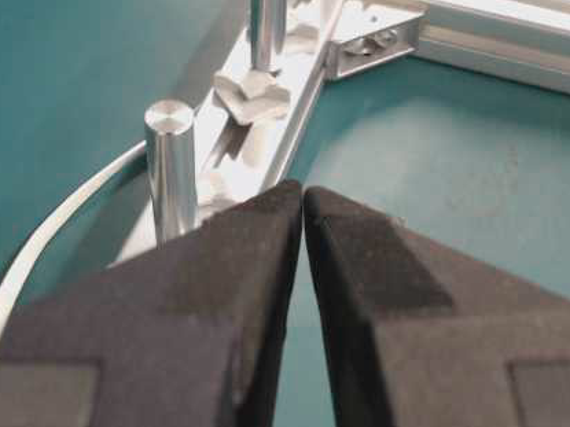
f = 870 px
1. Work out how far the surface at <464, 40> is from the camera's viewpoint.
around 340mm
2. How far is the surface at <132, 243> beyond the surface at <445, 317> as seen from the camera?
around 150mm
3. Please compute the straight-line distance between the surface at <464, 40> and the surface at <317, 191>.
around 206mm
